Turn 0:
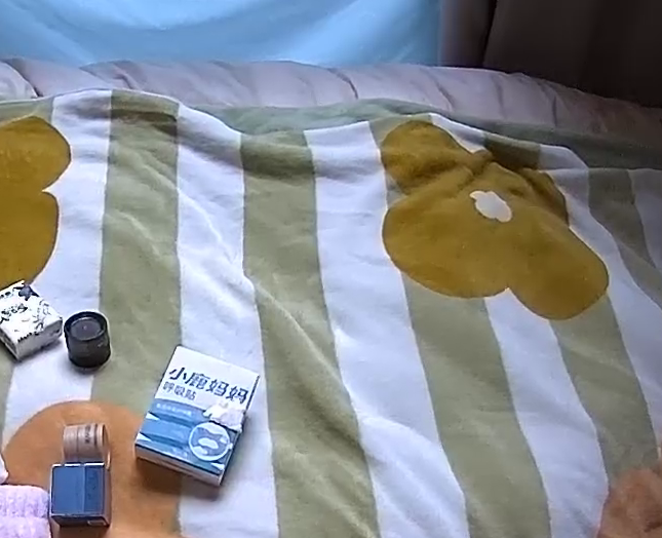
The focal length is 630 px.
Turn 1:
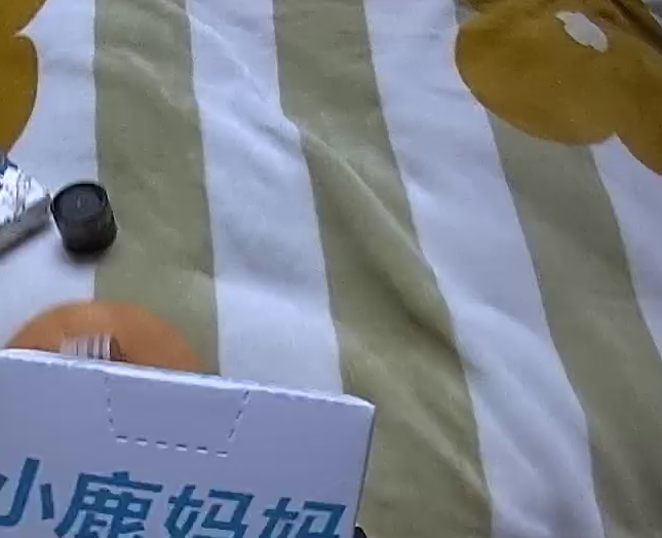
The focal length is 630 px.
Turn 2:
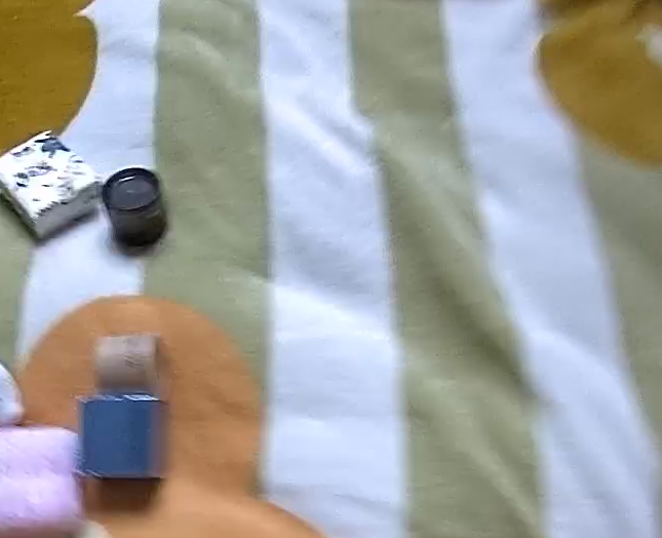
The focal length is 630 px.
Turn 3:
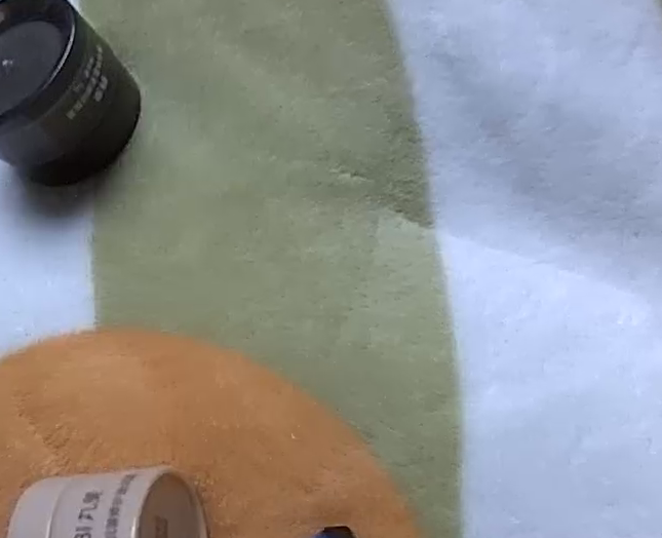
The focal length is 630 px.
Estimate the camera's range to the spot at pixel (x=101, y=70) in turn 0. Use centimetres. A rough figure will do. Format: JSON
{"estimate_cm": 81}

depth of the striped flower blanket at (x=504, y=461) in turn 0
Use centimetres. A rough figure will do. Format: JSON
{"estimate_cm": 46}

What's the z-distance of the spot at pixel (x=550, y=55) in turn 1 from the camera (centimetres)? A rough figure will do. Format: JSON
{"estimate_cm": 46}

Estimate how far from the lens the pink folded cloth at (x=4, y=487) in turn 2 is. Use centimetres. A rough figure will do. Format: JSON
{"estimate_cm": 25}

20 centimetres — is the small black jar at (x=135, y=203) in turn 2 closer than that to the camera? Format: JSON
{"estimate": false}

